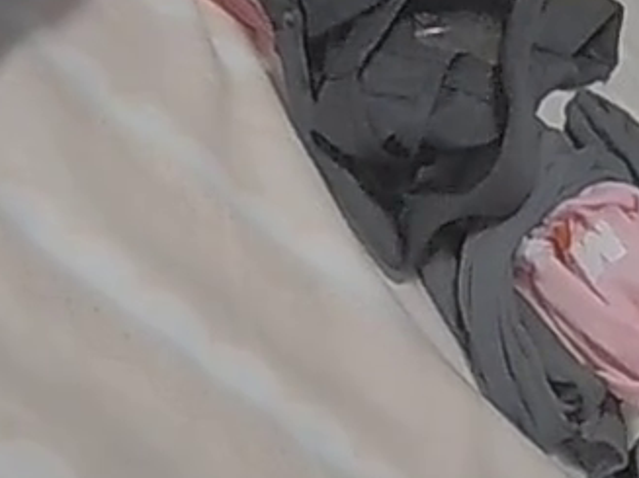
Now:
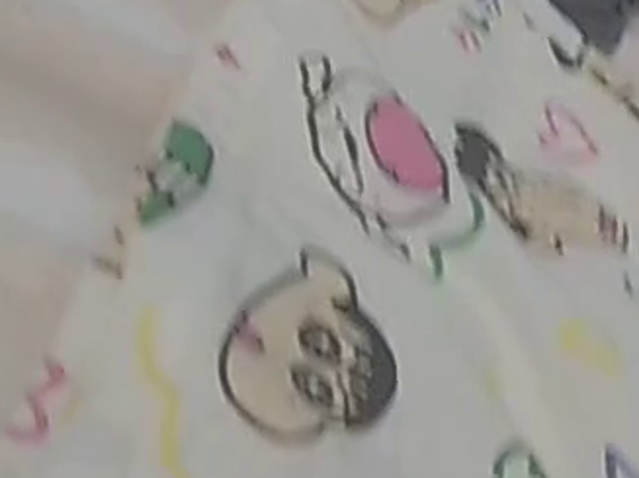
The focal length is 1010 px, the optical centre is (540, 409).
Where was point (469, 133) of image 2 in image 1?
out of view
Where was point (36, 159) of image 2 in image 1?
out of view
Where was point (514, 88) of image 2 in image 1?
out of view
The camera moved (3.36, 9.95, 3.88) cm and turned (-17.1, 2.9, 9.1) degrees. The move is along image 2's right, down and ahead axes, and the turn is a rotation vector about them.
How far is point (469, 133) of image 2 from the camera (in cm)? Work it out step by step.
In image 1: out of view, so can't triangulate
Depth ≈ 29.3 cm
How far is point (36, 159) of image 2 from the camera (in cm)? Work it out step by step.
In image 1: out of view, so can't triangulate
Depth ≈ 19.4 cm
